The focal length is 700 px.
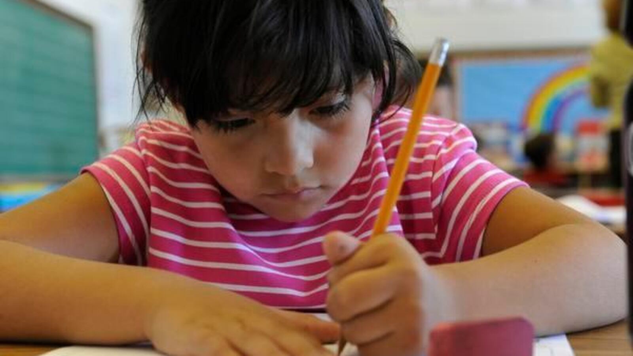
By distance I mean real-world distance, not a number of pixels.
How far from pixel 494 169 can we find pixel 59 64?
2.22 metres

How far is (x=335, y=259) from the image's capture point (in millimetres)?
379

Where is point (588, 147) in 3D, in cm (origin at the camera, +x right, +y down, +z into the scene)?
(134, -15, 347)

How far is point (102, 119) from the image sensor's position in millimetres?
2855

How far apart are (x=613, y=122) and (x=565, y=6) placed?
5.12 feet

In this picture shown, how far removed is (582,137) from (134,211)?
3.28m

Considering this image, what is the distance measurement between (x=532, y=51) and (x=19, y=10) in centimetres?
262

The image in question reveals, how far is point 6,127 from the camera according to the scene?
86.0 inches

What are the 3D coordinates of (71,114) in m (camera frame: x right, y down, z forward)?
(-0.92, -0.24, 2.64)

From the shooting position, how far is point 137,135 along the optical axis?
0.76 m

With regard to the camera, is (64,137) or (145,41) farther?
(64,137)

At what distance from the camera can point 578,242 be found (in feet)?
1.71

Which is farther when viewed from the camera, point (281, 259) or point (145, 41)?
point (281, 259)

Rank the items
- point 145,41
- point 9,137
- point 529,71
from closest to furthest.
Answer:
1. point 145,41
2. point 9,137
3. point 529,71

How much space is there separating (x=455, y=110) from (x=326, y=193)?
313 centimetres

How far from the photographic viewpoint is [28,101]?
232 cm

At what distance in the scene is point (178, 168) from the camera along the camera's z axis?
2.31 ft

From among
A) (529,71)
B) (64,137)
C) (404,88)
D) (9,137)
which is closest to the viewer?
(404,88)

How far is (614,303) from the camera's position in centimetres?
51

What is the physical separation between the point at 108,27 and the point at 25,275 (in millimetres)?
2567

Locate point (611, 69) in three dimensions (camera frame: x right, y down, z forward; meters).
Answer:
(1.00, -0.37, 2.38)

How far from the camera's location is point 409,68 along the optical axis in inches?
26.0

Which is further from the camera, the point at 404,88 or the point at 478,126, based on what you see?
the point at 478,126
